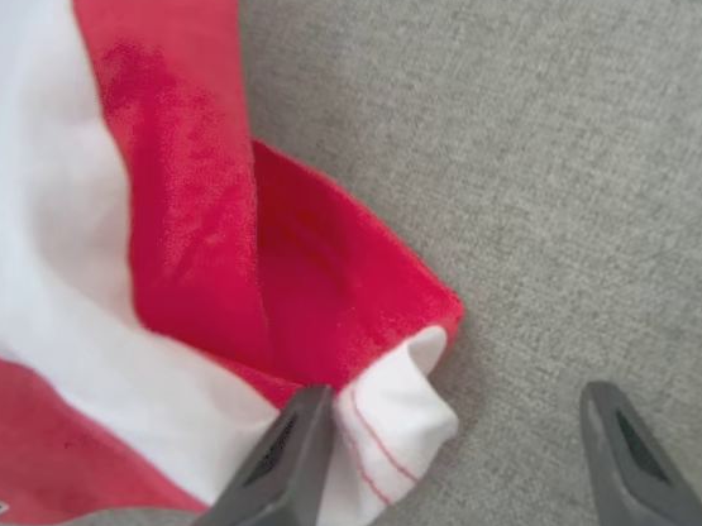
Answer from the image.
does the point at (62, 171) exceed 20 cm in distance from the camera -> no
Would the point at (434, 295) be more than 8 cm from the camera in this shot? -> yes
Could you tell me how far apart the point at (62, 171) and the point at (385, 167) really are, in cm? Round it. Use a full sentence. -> The direct distance between the point at (62, 171) and the point at (385, 167) works out to 6 cm.
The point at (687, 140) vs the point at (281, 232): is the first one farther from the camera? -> no
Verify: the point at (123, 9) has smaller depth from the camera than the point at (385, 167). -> yes
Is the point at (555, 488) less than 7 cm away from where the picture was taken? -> no
